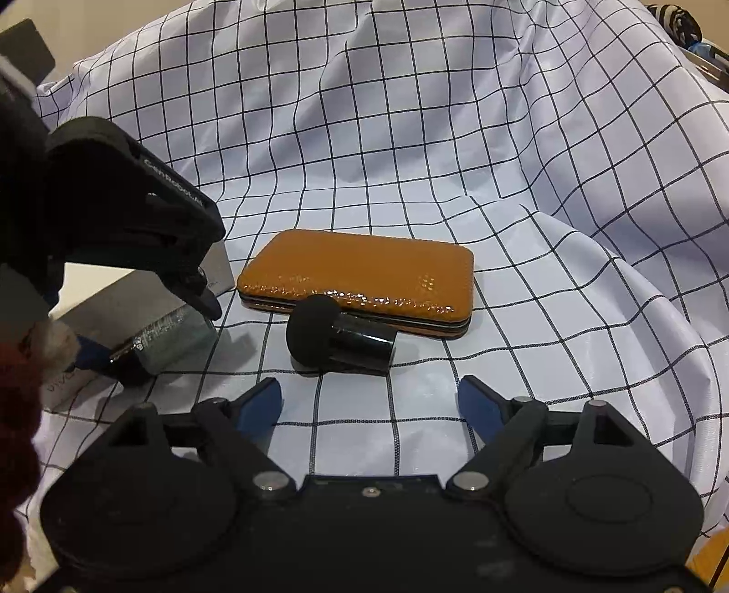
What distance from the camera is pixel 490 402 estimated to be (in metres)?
0.102

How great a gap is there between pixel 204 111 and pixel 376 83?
203 millimetres

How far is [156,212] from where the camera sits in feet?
0.335

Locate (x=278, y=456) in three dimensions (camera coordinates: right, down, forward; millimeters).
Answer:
(-40, 64, 128)

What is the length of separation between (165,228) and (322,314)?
0.275 feet

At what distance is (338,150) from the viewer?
1.134 ft

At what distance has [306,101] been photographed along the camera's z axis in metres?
0.315

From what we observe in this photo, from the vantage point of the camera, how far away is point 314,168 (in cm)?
35.8

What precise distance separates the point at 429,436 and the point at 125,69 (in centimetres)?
46.1

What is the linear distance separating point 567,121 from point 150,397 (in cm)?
37.8

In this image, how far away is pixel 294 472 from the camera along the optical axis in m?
0.122

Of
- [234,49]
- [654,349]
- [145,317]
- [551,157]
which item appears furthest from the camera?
[234,49]

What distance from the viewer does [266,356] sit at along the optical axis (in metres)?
0.183

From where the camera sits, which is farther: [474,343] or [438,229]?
[438,229]

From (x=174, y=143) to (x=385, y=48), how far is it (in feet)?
0.876

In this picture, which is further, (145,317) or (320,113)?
(320,113)

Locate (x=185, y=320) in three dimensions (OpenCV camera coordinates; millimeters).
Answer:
(-113, 11, 183)

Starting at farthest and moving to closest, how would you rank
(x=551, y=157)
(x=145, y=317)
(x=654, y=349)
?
1. (x=551, y=157)
2. (x=145, y=317)
3. (x=654, y=349)

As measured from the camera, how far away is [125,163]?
0.079 meters

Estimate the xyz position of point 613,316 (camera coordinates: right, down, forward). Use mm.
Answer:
(152, 9, 177)

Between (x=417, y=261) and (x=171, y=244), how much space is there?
0.147 meters

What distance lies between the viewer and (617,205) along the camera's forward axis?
19.0 cm

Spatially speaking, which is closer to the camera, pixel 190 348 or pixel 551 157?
pixel 190 348
